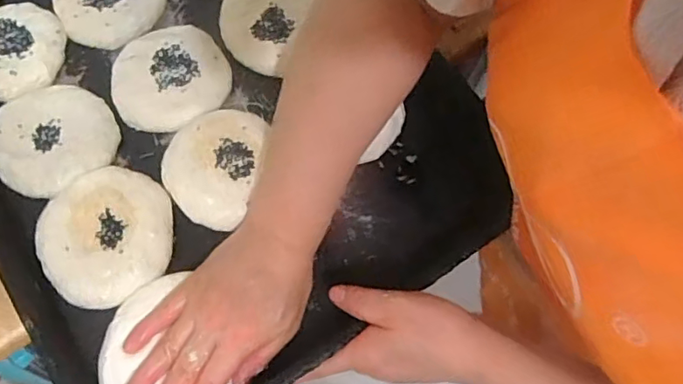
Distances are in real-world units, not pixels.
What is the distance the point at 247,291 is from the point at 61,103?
0.254m

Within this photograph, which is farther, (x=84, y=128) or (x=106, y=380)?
(x=84, y=128)

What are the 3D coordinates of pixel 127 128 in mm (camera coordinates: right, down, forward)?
(-199, -59, 501)

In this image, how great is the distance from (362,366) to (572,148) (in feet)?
0.724

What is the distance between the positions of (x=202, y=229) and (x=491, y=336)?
0.799ft

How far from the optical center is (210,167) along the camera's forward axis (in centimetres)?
46.6

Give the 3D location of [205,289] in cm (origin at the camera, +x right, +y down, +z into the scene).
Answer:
(-10.2, 7.3, 41.2)

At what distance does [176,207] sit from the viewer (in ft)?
1.534

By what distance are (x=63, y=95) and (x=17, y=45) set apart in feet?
0.234

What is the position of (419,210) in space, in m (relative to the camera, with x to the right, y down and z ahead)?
(0.067, 0.016, 0.487)

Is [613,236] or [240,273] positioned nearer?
[613,236]

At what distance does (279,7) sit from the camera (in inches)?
20.93

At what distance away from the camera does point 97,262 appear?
434 millimetres

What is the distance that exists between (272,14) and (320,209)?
22.6 centimetres

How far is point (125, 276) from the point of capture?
43.4 centimetres

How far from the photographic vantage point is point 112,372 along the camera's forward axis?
40.2cm

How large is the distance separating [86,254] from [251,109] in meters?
0.196

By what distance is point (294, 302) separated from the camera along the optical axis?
1.356 ft

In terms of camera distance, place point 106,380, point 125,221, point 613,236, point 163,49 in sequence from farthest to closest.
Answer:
point 163,49 → point 125,221 → point 106,380 → point 613,236

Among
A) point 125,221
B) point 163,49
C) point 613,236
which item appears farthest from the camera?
point 163,49

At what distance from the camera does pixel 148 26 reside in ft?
1.744

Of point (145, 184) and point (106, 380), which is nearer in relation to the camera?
point (106, 380)

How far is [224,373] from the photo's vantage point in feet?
1.313
